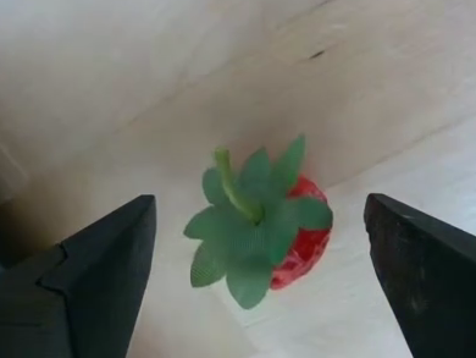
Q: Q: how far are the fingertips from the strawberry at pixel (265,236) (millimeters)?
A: 11 millimeters.
